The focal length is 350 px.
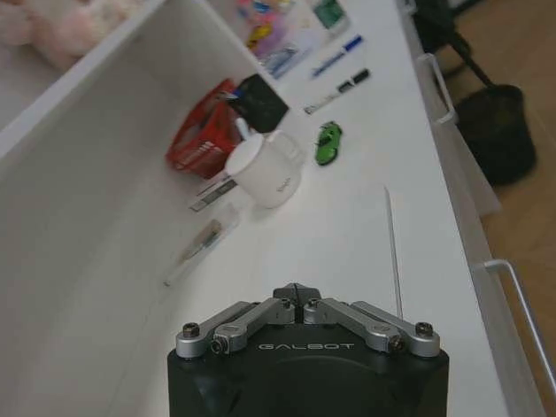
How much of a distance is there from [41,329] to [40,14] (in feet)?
1.611

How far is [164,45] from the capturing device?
2.640 feet

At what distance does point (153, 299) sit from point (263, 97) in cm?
44.9

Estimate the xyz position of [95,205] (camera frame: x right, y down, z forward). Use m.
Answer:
(-0.331, -0.005, 0.628)

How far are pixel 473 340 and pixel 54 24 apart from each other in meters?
0.713

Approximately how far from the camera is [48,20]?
1.845 ft

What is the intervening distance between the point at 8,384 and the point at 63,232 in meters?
0.225

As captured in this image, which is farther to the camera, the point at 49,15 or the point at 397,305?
the point at 49,15

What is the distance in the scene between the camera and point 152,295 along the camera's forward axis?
64.3 centimetres

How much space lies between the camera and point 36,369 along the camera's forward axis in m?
0.471

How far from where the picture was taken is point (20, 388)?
0.451 meters

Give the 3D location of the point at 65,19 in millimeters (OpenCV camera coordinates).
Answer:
(-347, -309, 567)

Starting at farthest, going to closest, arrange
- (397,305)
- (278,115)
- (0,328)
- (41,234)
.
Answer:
(278,115) → (41,234) → (0,328) → (397,305)

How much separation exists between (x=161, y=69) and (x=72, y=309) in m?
0.603

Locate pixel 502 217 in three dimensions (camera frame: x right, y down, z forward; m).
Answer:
(0.696, 0.028, 1.074)

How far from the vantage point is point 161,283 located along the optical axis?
0.659 meters

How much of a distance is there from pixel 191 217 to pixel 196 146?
15.6cm

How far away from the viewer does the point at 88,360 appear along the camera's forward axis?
1.719 feet

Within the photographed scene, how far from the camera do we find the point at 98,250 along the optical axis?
60.1 centimetres

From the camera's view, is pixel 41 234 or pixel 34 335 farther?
pixel 41 234

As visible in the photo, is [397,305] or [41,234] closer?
[397,305]

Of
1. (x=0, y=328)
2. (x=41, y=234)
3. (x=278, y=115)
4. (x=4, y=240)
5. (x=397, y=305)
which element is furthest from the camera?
(x=278, y=115)

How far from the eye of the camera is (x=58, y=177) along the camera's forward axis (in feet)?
1.922
